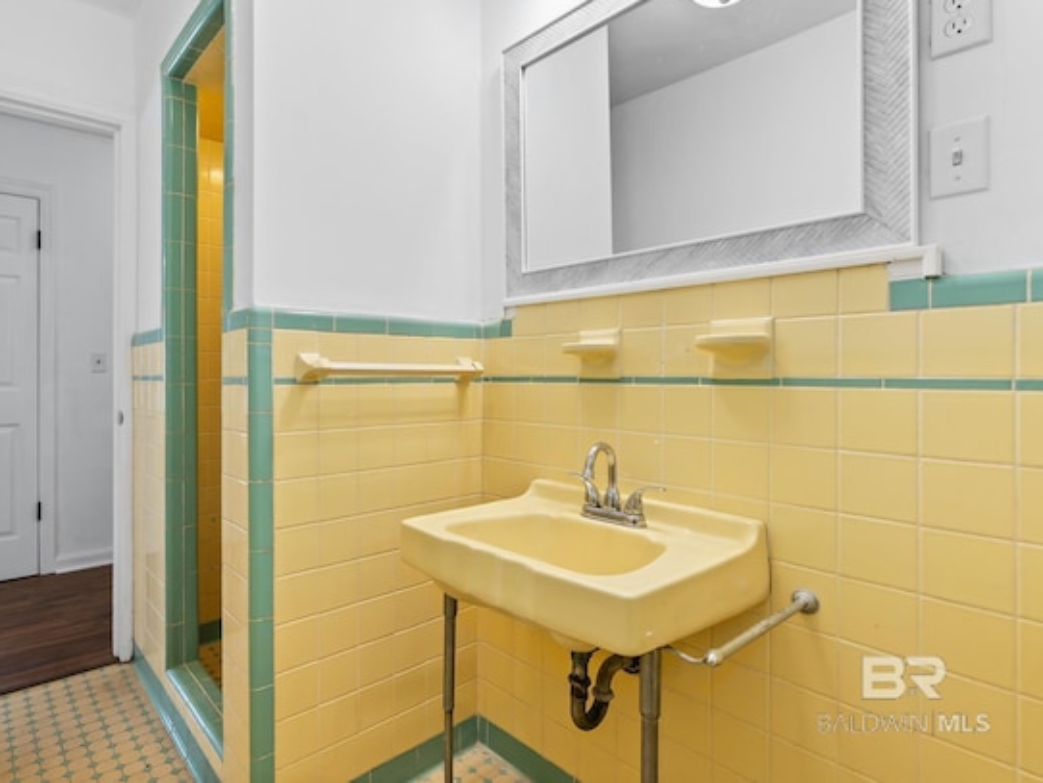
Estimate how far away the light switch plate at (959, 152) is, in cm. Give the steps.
Edge pixels: (959, 121), (959, 195)
True size ≈ 11.3 cm
Size in the image = 195 - 121 = 74 px
Focal length ≈ 600 px
Distance from the camera = focal length × true size / size in the image = 600 × 11.3 / 74 = 91.6 cm
